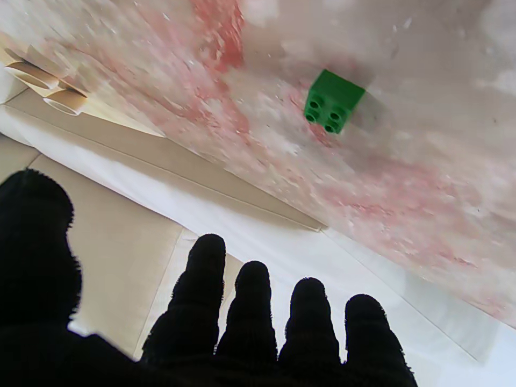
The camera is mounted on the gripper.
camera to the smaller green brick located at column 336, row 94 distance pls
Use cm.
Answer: 19.4 cm
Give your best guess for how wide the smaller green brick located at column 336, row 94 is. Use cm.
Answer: 3.1 cm
